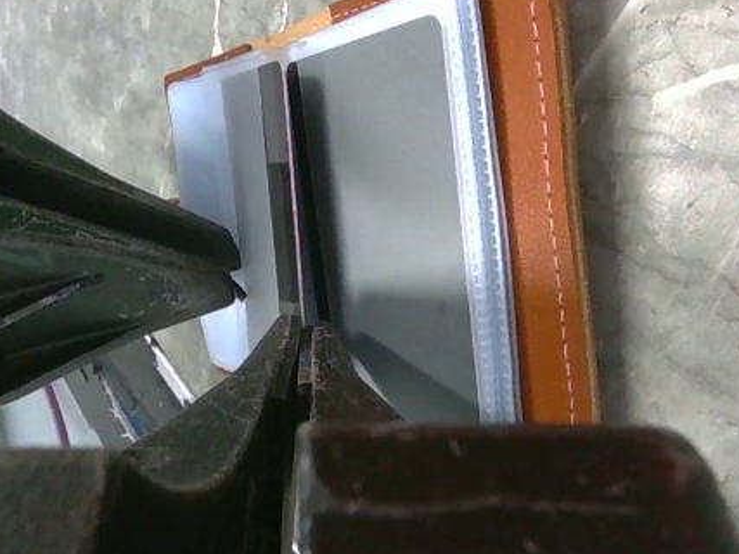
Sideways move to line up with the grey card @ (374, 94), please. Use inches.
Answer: Right: 0.4in.
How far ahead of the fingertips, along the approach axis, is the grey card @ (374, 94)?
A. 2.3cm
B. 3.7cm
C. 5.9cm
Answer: A
